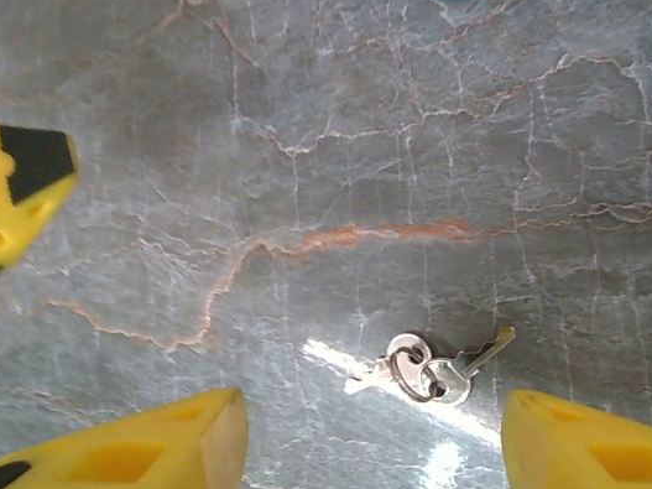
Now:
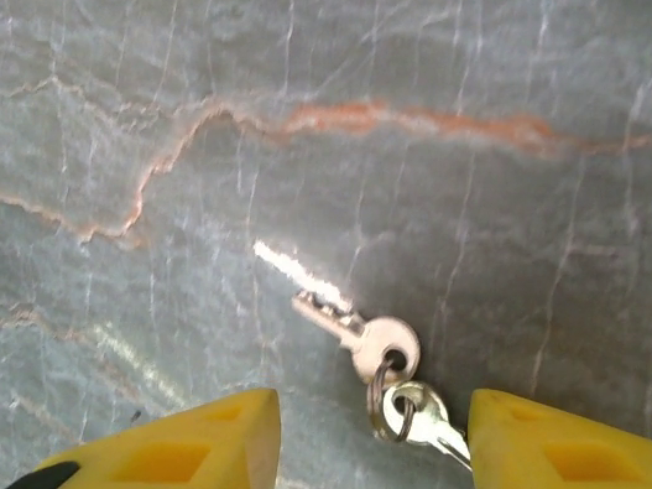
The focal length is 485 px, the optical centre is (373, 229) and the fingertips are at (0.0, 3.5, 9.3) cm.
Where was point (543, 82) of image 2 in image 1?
[458, 195]
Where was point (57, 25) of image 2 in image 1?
[142, 204]
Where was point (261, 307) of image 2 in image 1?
[302, 379]
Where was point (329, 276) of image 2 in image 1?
[346, 347]
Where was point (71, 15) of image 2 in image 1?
[151, 196]
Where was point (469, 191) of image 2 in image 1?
[426, 273]
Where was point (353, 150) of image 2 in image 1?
[348, 258]
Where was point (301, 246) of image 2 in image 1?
[323, 330]
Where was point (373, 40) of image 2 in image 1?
[349, 185]
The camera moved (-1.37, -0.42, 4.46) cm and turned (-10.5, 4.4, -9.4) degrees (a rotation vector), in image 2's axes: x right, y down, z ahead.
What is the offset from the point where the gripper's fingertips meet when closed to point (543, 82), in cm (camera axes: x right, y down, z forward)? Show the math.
Match in image 1: (458, 195)
Lens distortion: small
With the camera's turn undone = (458, 195) rotated by (10.5, -4.4, 9.4) degrees = (434, 116)
Disparity in x = 434 - 543 = -109 px
Pixels from centre = 434 - 373 = 61 px
Depth = (focal length * move right - pixels from centre * move ahead) / disparity = (485 * (-1.37) - 61 * 4.46) / (-109) = (-664.45 - 272.06) / (-109) = -936.51 / (-109) = 8.6 cm
Right of the camera = (x - centre x) * depth / focal length = (543 - 373) * 8.6 / 485 = 3.0 cm
Down from the camera = (y - centre y) * depth / focal length = (82 - 229) * 8.6 / 485 = -2.6 cm
Offset = (right, down, depth) - fingertips = (3.0, -2.6, 8.6) - (0.0, 3.5, 9.3) = (3.0, -6.1, -0.7) cm
Would the fingertips close on that exact spot? no
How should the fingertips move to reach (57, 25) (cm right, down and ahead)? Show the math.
Match in image 1: (142, 204)
Lens distortion: small
With the camera's turn undone = (142, 204) rotated by (10.5, -4.4, 9.4) degrees = (101, 66)
Disparity in x = 101 - 57 = 44 px
Pixels from centre = 101 - 373 = -272 px
Depth = (focal length * move right - pixels from centre * move ahead) / disparity = (485 * (-1.37) - (-272) * 4.46) / 44 = (-664.45 - (-1213.12)) / 44 = 548.67 / 44 = 12.5 cm
Right of the camera = (x - centre x) * depth / focal length = (57 - 373) * 12.5 / 485 = -8.1 cm
Down from the camera = (y - centre y) * depth / focal length = (25 - 229) * 12.5 / 485 = -5.3 cm
Offset = (right, down, depth) - fingertips = (-8.1, -5.3, 12.5) - (0.0, 3.5, 9.3) = (-8.1, -8.8, 3.2) cm
Would the fingertips close on that exact spot? no
